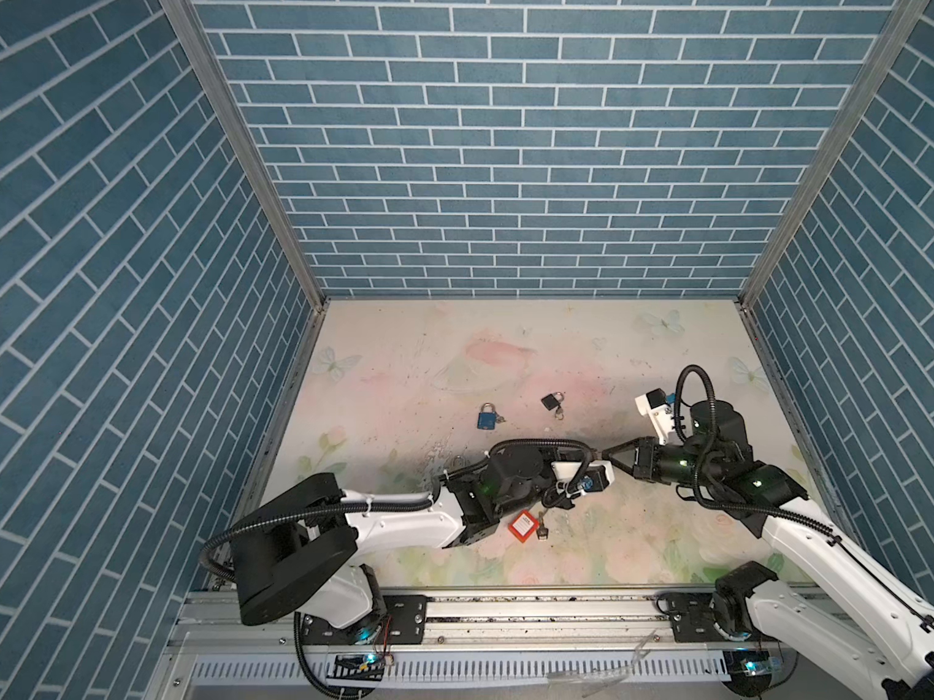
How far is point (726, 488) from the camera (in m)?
0.59
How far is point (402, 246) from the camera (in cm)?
113.6
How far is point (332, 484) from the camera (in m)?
0.48
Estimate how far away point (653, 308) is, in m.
1.23
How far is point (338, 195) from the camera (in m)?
1.03
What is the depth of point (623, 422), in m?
0.99
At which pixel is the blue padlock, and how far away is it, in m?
(486, 418), 0.992 m
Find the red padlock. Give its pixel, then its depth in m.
(524, 526), 0.839 m
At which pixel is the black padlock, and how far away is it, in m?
(551, 401), 1.023 m
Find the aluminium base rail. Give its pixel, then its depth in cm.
(644, 643), 73.1 cm
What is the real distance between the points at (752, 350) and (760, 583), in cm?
64.2
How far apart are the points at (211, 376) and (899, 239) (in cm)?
125.3
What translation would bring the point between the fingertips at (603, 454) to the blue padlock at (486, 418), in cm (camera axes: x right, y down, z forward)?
-21.3, -2.0, 22.8
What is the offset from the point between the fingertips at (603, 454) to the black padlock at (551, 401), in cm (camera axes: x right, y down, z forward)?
-6.9, -5.3, 25.9
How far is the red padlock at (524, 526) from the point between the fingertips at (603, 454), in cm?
21.6
